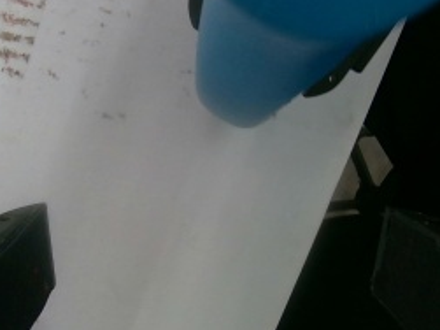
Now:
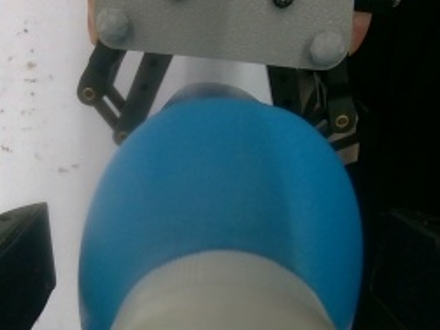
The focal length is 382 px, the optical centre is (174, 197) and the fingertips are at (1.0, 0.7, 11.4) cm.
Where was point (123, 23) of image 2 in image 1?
out of view
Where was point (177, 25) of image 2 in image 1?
out of view
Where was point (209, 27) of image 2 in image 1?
out of view
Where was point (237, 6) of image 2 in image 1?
out of view
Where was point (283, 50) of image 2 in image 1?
out of view
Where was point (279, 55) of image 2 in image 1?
out of view
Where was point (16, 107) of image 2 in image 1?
[80, 34]
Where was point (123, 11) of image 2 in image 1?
out of view
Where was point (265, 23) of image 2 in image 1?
out of view
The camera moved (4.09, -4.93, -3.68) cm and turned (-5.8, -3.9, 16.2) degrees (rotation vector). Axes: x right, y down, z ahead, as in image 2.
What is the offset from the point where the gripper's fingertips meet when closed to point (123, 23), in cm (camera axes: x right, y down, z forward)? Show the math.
Match in image 1: out of view, so can't triangulate
Depth by eye: about 13.8 cm
Right of the camera = (x - centre x) * depth / focal length = (123 - 174) * 13.8 / 382 = -1.8 cm
Down from the camera = (y - centre y) * depth / focal length = (23 - 197) * 13.8 / 382 = -6.3 cm
Offset = (right, down, depth) - fingertips = (-1.8, -6.3, 13.8) - (1.0, 0.7, 11.4) = (-2.8, -7.0, 2.4) cm
Between the fingers? no
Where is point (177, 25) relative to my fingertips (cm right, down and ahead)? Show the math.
Match in image 1: out of view, so can't triangulate
Depth by eye: about 14.1 cm
Right of the camera = (x - centre x) * depth / focal length = (177 - 174) * 14.1 / 382 = 0.1 cm
Down from the camera = (y - centre y) * depth / focal length = (25 - 197) * 14.1 / 382 = -6.3 cm
Offset = (right, down, depth) - fingertips = (0.1, -6.3, 14.1) - (1.0, 0.7, 11.4) = (-0.9, -7.0, 2.7) cm
Between the fingers? no
